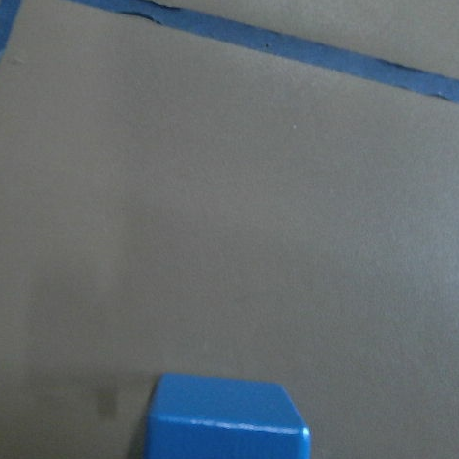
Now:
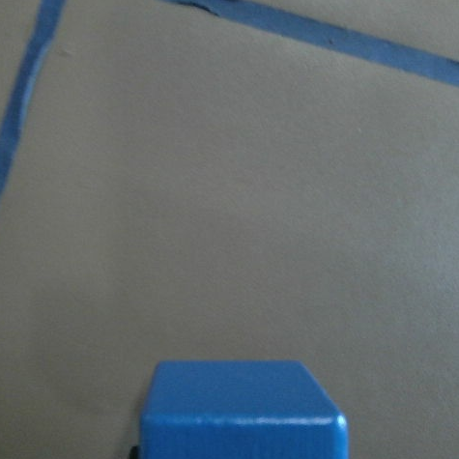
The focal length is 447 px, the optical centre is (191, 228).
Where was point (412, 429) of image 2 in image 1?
[305, 385]
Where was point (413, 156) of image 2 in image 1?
[310, 107]
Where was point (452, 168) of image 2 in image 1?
[350, 120]
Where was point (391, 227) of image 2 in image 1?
[287, 180]
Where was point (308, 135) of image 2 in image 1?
[203, 86]
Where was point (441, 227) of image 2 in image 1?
[337, 180]
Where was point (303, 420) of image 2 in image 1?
moved
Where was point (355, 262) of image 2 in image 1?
[249, 216]
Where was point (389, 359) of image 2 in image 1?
[283, 315]
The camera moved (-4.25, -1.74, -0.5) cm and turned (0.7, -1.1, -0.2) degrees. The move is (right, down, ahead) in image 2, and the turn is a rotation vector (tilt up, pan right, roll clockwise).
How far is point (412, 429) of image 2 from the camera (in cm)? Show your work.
Match in image 1: (305, 385)
Lens distortion: small
Corrected for the turn = (305, 385) rotated by (-0.7, 1.1, 0.2) degrees = (314, 392)
Disparity in x = 314 - 412 = -98 px
Pixels from centre = 314 - 191 = 123 px
Depth = (focal length * move right - pixels from centre * move ahead) / disparity = (447 * (-4.25) - 123 * (-0.5)) / (-98) = (-1899.75 - (-61.5)) / (-98) = -1838.25 / (-98) = 18.8 cm
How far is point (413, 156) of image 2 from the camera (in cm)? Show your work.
Match in image 1: (310, 107)
Lens distortion: small
Corrected for the turn = (310, 107) rotated by (-0.7, 1.1, 0.2) degrees = (319, 113)
Disparity in x = 319 - 413 = -94 px
Pixels from centre = 319 - 191 = 128 px
Depth = (focal length * move right - pixels from centre * move ahead) / disparity = (447 * (-4.25) - 128 * (-0.5)) / (-94) = (-1899.75 - (-64)) / (-94) = -1835.75 / (-94) = 19.5 cm
